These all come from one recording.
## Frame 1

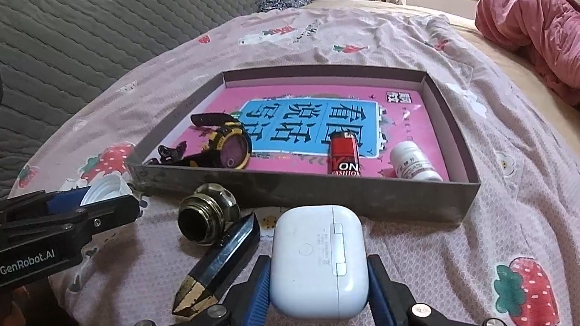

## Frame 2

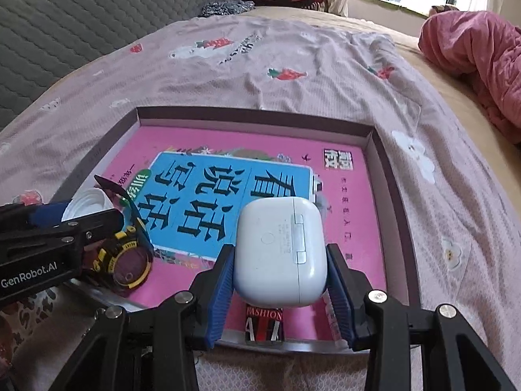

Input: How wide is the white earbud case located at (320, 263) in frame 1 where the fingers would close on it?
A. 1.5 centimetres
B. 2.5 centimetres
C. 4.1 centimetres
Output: C
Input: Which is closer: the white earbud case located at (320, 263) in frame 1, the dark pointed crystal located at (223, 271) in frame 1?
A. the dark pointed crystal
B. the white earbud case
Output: B
